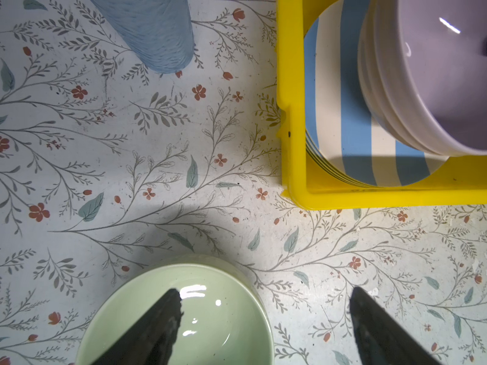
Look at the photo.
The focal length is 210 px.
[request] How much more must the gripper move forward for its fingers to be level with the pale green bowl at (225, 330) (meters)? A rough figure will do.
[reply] The pale green bowl at (225, 330): 0.08 meters.
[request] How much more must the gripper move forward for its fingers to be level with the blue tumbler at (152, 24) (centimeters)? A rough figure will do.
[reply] About 14 centimeters.
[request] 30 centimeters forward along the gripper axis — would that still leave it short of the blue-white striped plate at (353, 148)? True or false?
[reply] False.
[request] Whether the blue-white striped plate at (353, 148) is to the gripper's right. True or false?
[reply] True.
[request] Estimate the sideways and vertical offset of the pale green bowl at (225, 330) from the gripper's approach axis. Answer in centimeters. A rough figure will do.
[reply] Shift 4 centimeters left and 16 centimeters down.
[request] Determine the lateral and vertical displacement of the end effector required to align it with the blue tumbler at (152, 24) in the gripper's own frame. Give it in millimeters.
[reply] It's 87 millimeters left and 120 millimeters up.
